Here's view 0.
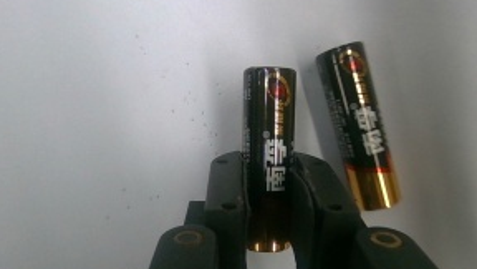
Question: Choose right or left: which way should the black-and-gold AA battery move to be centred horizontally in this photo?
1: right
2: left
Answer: 2

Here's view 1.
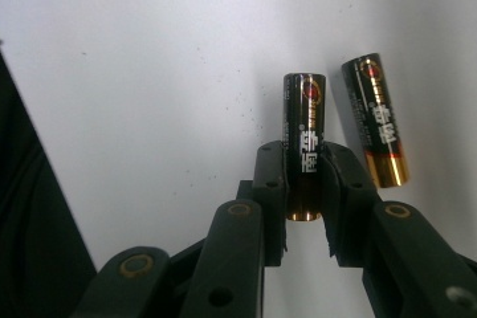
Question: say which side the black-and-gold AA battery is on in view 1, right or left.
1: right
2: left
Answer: 1

